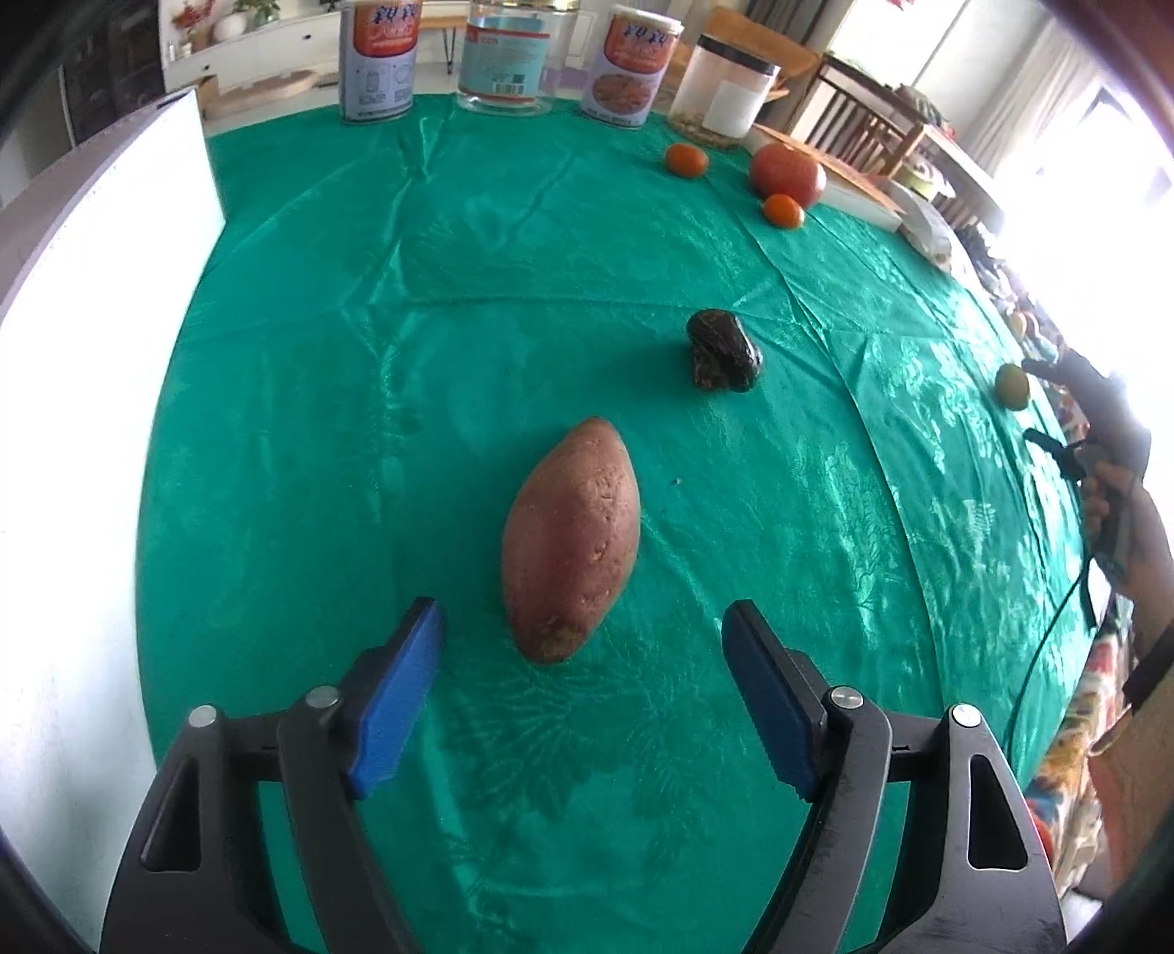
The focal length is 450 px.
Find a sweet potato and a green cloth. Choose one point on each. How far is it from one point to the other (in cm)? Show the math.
Sweet potato: pixel (571, 539), depth ≈ 11.5 cm
Green cloth: pixel (330, 439), depth ≈ 14.5 cm
Gap in the image plane ≈ 9.3 cm
Depth gap = 14.5 - 11.5 = 3.0 cm
Distance = √(gap in the image plane² + depth gap²) = √(9.3² + 3.0²) = 9.8 cm
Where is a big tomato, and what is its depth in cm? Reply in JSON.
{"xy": [787, 172], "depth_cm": 27.8}
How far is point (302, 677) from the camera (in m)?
0.113
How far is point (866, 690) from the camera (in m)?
0.156
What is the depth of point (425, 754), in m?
0.114
